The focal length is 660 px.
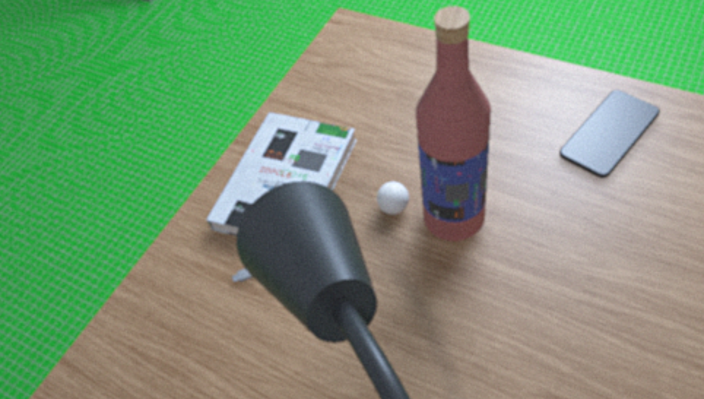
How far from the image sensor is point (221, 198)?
0.85 metres

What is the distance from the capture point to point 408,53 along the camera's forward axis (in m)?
1.00

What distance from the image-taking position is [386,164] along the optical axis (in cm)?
87.5

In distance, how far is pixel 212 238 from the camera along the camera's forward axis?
2.757ft

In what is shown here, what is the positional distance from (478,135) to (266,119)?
0.37 meters

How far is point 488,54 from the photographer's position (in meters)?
0.97

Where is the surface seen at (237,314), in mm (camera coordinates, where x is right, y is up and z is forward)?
(-135, -135, 770)

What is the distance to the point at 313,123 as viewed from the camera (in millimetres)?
906

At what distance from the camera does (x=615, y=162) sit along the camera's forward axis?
0.82 m

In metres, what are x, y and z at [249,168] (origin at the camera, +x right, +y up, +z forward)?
(-0.136, 0.041, 0.872)

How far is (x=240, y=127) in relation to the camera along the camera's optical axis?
1.92m

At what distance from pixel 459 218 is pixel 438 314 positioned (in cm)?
11.2

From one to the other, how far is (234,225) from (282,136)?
152 millimetres

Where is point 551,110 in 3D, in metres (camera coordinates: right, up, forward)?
(0.271, 0.121, 0.893)

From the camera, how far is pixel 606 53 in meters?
1.90

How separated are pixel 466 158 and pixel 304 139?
288 millimetres

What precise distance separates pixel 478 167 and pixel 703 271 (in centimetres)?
28.3
